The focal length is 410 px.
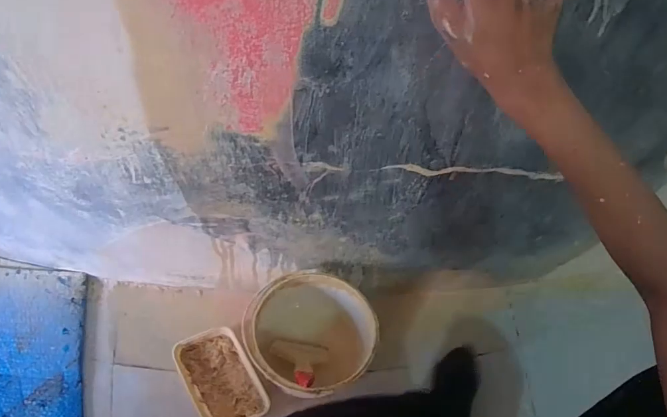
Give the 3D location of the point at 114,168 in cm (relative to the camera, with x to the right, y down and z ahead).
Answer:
(-25.2, -3.8, 42.2)

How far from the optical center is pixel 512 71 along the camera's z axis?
0.251 meters

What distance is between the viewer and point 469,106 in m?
0.363

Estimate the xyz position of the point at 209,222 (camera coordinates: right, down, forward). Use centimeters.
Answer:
(-16.5, 2.2, 52.8)

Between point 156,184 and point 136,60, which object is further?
point 156,184

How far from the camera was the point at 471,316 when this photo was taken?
0.783 metres

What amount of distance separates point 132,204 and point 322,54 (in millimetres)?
336

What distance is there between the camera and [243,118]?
0.366 m

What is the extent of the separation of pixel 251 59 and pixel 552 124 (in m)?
0.237

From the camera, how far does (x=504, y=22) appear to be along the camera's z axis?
23.0 cm

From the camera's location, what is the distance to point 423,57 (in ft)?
1.022

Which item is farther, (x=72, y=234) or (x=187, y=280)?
(x=187, y=280)

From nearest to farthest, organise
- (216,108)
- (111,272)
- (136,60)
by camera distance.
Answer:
(136,60)
(216,108)
(111,272)

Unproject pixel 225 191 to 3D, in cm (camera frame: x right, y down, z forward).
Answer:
(-12.6, -1.7, 46.7)

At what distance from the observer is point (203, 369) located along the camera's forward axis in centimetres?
65.6

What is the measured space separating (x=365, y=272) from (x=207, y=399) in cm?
35.6

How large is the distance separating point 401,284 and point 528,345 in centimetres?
29.5

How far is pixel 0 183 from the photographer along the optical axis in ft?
1.441

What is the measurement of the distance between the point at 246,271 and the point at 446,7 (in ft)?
1.761

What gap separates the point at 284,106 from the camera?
356mm

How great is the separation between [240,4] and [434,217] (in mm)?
381

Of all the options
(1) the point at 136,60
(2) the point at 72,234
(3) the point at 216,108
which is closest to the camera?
(1) the point at 136,60
